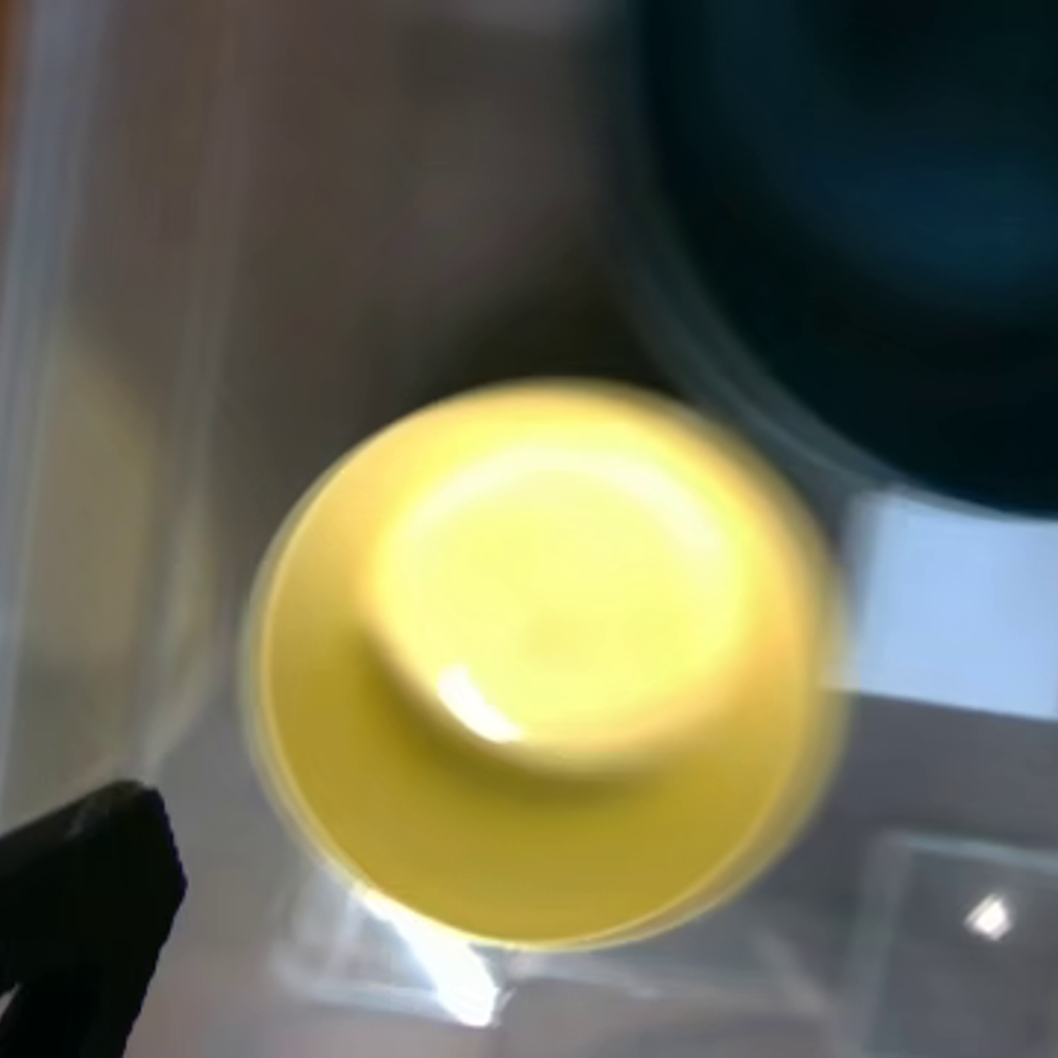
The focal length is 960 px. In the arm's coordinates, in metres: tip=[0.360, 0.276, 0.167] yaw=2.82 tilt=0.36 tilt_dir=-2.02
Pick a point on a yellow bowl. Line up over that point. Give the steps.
Yellow bowl: pixel (539, 650)
Spot straight below the gripper: (592, 622)
Error right in the picture ≈ -0.014 m
Error up in the picture ≈ -0.007 m
Picture right, in the arm's axes = (cos(yaw), sin(yaw)) = (cos(2.82), sin(2.82)) = (-0.949, 0.316)
Picture up, in the arm's axes = (-sin(yaw), cos(yaw)) = (-0.316, -0.949)
Move = error right × picture right + error up × picture up = -0.014 × (-0.949, 0.316) + (-0.007) × (-0.316, -0.949) = (0.015, 0.002) m
New position = tip + move = (0.360, 0.276) + (0.015, 0.002) = (0.375, 0.278) m
Distance to move = √(0.015² + 0.002²) = 0.015 m
Already lined up (within 0.02 m)? 0.015 < 0.02, so yes
